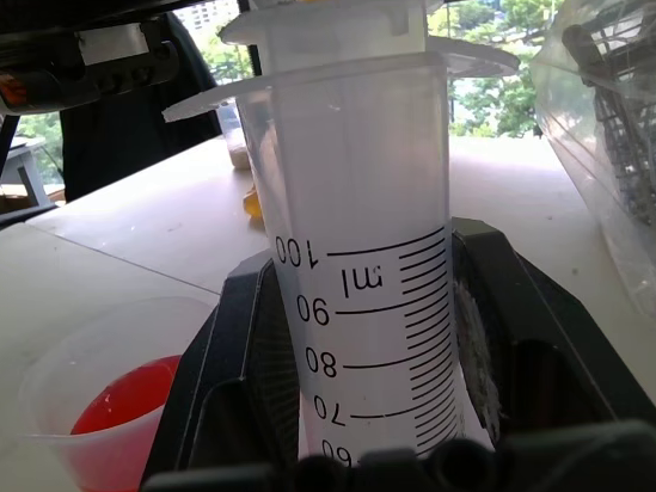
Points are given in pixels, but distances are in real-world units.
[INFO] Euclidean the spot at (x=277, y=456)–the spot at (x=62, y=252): 0.526m
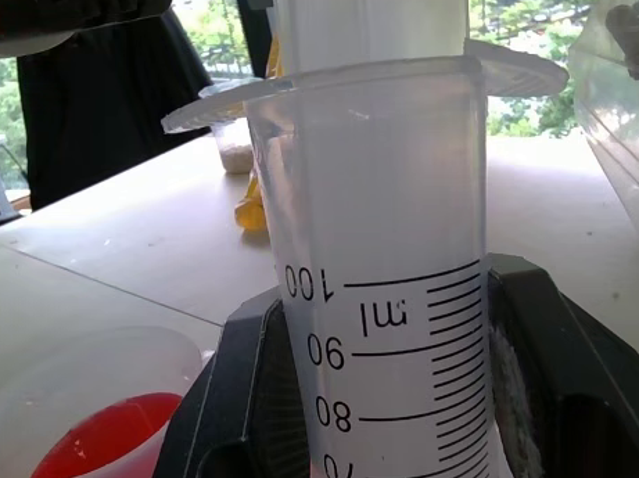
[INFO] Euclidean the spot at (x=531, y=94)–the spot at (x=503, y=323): 0.036m
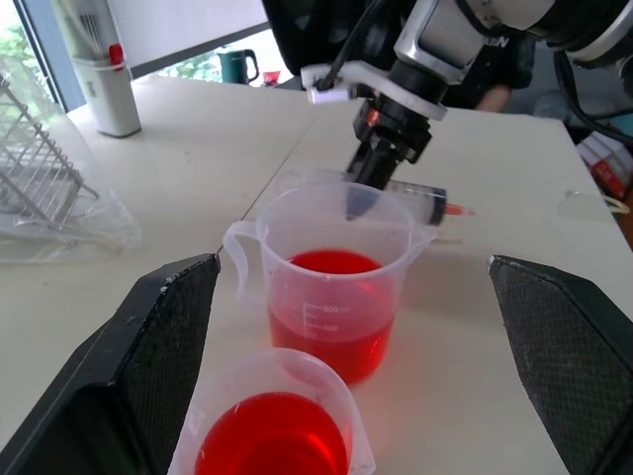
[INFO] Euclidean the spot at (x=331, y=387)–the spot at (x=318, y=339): 0.053m
